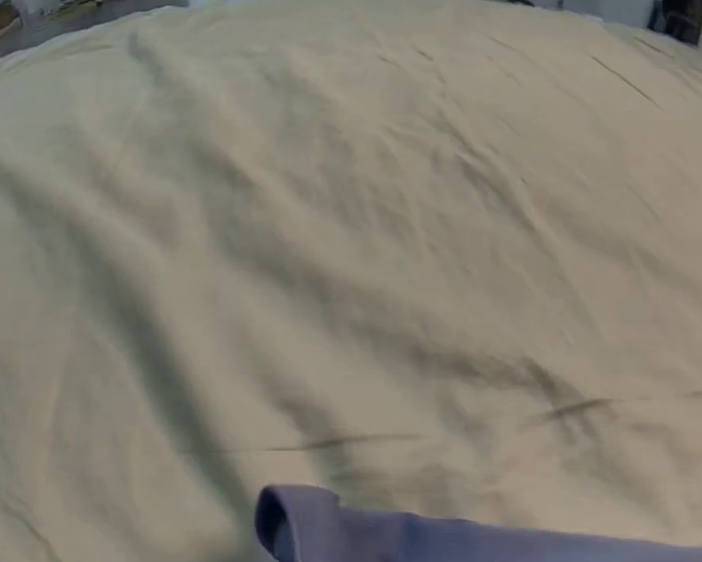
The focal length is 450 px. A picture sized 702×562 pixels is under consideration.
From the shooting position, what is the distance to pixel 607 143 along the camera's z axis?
1.009 ft

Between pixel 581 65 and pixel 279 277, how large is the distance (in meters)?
0.487

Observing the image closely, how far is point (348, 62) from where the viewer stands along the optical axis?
0.385 m

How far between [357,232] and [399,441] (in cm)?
10.2

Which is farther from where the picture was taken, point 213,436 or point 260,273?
point 260,273

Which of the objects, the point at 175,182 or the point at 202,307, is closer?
the point at 202,307

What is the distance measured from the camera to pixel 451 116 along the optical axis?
0.305 m

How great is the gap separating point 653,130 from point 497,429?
36.6 cm

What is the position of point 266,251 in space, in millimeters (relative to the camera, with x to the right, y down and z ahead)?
(-36, -13, 194)

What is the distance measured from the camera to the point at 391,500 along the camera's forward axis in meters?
0.119

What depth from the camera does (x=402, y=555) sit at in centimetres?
10.4

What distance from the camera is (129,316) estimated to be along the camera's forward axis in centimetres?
16.6

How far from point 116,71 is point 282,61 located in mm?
178

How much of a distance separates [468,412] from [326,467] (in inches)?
2.01

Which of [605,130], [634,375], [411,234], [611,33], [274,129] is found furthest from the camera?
[611,33]

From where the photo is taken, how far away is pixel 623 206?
0.244 metres

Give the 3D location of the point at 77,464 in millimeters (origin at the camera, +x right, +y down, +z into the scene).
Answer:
(-90, 57, 121)

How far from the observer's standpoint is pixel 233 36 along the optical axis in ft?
1.541

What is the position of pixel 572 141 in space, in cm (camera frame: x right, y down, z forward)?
(15.8, -10.6, 29.9)

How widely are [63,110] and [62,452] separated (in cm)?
34.2

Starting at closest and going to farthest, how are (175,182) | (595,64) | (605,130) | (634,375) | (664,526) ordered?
(664,526)
(634,375)
(175,182)
(605,130)
(595,64)

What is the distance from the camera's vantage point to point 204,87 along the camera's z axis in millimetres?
342

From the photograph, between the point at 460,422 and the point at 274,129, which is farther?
the point at 274,129
